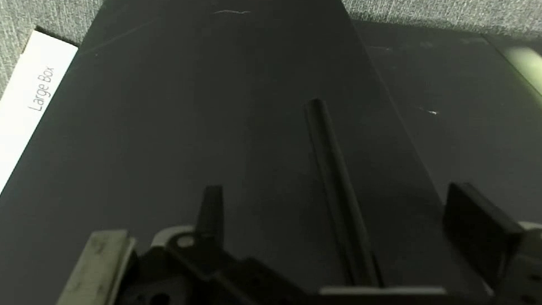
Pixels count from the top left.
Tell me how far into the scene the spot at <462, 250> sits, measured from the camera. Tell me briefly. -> It's 15.1 cm away.
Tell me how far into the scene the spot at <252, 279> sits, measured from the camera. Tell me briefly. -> It's 9.0 cm away.
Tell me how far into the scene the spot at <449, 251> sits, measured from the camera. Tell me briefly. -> It's 16.1 cm away.
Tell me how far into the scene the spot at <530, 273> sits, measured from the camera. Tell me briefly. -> It's 9.4 cm away.
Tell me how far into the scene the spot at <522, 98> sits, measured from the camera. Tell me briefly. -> It's 55.1 cm away.
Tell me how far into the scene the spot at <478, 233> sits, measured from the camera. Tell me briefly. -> It's 13.9 cm away.
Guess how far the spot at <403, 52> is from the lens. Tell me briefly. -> Its depth is about 60.9 cm.
